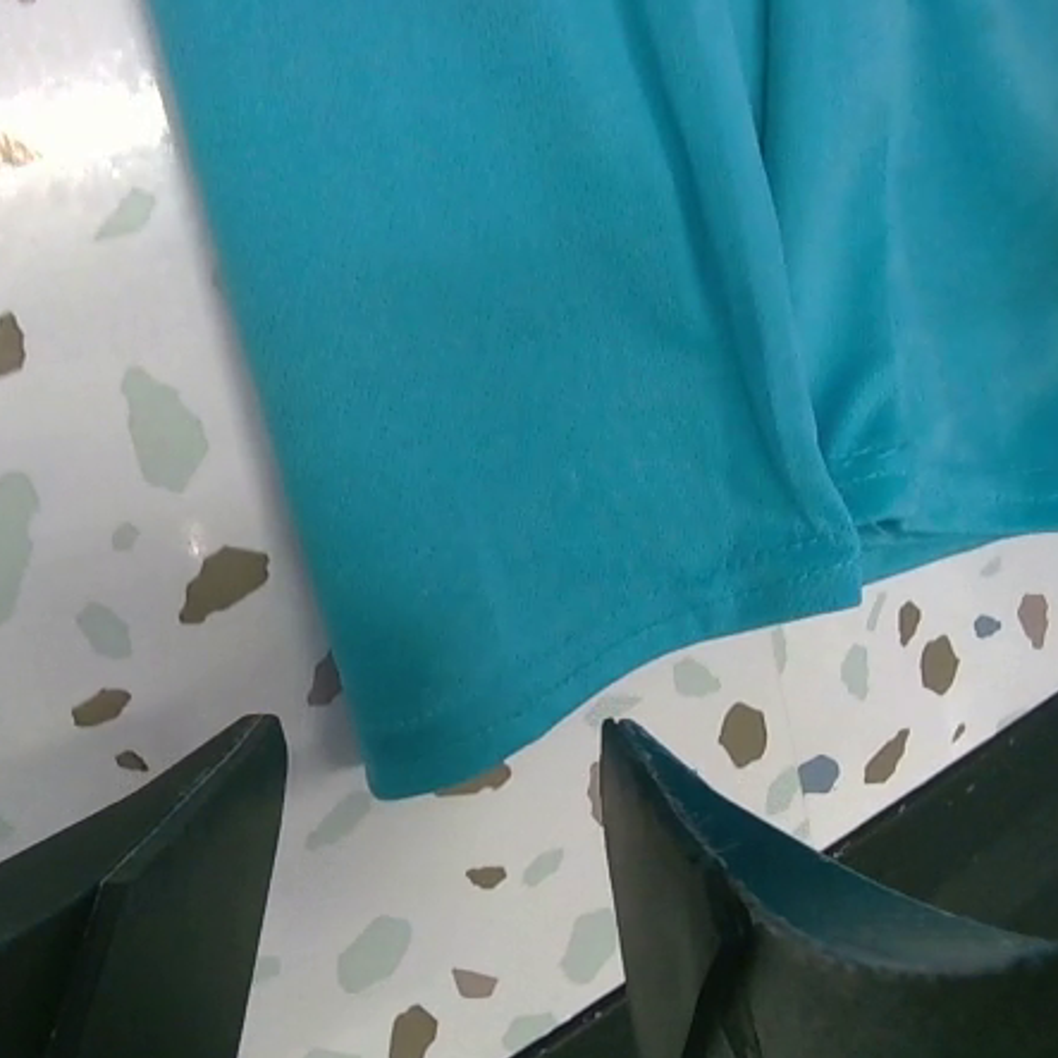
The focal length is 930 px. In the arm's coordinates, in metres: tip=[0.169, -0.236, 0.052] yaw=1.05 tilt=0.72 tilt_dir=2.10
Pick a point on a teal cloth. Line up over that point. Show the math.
Teal cloth: pixel (622, 316)
Going straight down, the gripper lands at: (379, 676)
Error right in the image: about 0.053 m
Error up in the image: about 0.066 m
Image right, in the arm's axes = (cos(yaw), sin(yaw)) = (cos(1.05), sin(1.05)) = (0.498, 0.867)
Image up, in the arm's axes = (-sin(yaw), cos(yaw)) = (-0.867, 0.498)
Move = error right * image right + error up * image up = 0.053 * (0.498, 0.867) + 0.066 * (-0.867, 0.498) = (-0.031, 0.079) m
Goal = tip + move = (0.169, -0.236) + (-0.031, 0.079) = (0.138, -0.157) m
Length of the move = sqrt((-0.031)^2 + 0.079^2) = 0.085 m
Lined up to begin with (within 0.02 m)? 0.085 >= 0.02, so no
